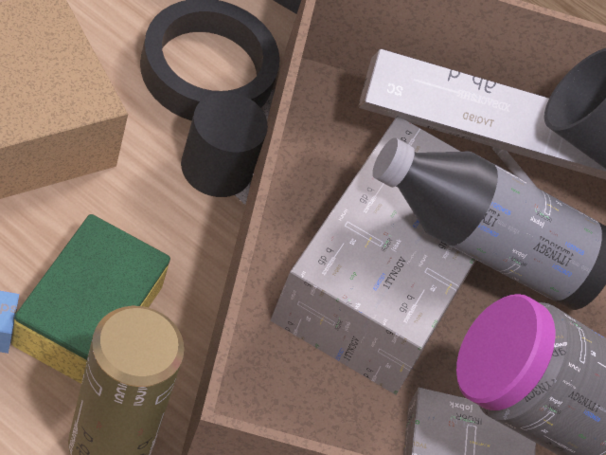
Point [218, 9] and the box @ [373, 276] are 27.6 centimeters apart.
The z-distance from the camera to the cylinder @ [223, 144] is 115.6 centimeters.
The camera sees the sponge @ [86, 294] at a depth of 108.4 centimeters.
